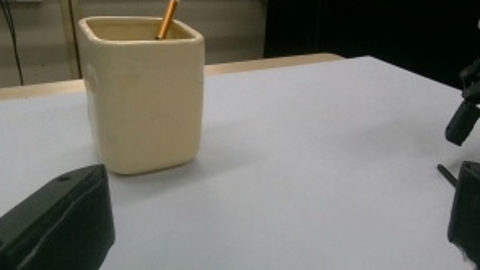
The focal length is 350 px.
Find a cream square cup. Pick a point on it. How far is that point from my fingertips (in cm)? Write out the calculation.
Where the fingertips would meet: pixel (276, 176), depth ≈ 11.4 cm
Cream square cup: pixel (144, 72), depth ≈ 24.5 cm
Ahead = object depth − fingertip depth = 24.5 − 11.4 = 13.1 cm
Right of the fingertips ≈ -8.1 cm
Down from the fingertips ≈ -6.3 cm
Distance = √(ahead² + right² + down²) = √(13.1² + (-8.1)² + (-6.3)²) = 16.6 cm
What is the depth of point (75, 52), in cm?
141.8
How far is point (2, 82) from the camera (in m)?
1.300
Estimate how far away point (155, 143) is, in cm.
27.9
